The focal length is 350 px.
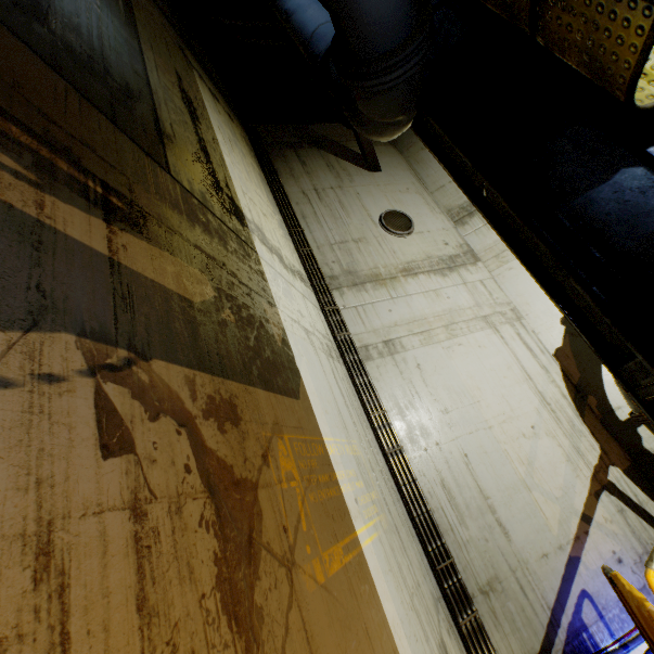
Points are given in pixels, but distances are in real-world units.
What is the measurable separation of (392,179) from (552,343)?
5.30 metres

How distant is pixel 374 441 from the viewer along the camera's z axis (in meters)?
5.02

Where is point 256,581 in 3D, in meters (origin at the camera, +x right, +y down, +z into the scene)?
(-0.33, 1.21, 1.67)

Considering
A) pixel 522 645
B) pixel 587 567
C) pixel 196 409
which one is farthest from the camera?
pixel 587 567

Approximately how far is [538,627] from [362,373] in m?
3.76

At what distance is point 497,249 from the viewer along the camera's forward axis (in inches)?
304

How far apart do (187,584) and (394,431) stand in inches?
166

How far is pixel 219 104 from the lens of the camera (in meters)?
7.23

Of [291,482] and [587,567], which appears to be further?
[587,567]

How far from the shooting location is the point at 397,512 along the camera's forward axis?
170 inches

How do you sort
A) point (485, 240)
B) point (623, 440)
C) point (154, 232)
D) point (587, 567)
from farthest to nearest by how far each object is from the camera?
point (485, 240), point (623, 440), point (587, 567), point (154, 232)

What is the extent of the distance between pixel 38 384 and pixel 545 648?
19.5 ft

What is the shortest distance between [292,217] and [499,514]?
630 cm

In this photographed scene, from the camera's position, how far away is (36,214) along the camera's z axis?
1530mm

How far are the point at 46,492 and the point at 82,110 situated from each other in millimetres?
2457

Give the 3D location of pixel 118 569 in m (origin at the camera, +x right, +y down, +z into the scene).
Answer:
(-0.68, 0.79, 1.15)

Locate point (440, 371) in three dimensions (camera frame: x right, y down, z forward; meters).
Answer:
(1.97, 0.76, 6.03)

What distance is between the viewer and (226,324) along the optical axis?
105 inches

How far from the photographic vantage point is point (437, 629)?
3577 millimetres

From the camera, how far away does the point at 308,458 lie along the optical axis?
2.82 m

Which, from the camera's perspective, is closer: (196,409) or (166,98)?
(196,409)

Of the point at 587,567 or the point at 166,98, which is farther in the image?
the point at 587,567

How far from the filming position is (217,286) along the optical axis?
2.84 m
